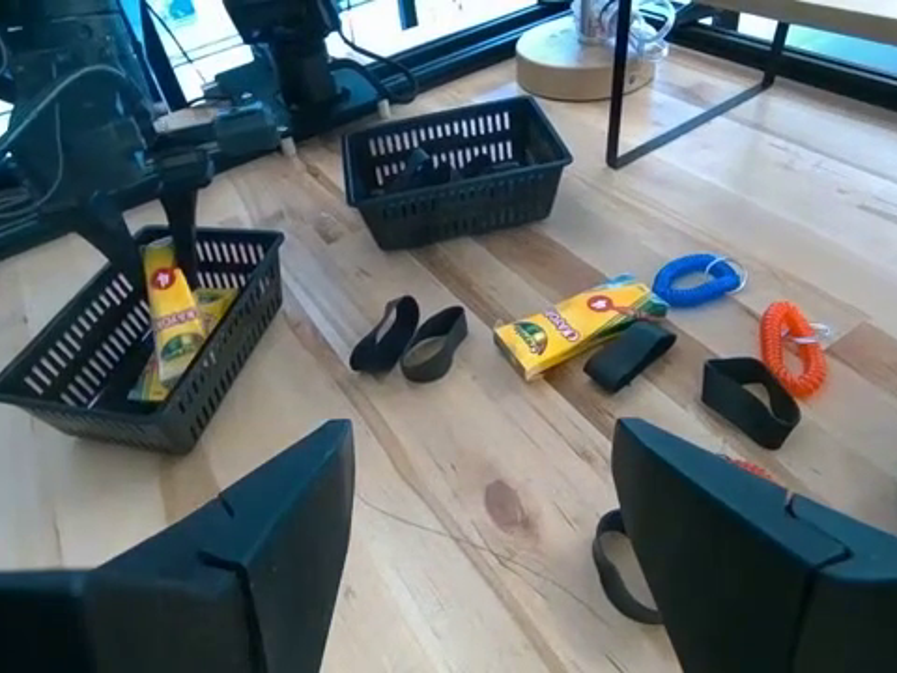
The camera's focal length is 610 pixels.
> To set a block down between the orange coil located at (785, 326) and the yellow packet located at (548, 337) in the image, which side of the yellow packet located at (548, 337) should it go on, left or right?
right
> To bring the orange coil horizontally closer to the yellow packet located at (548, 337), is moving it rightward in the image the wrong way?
yes
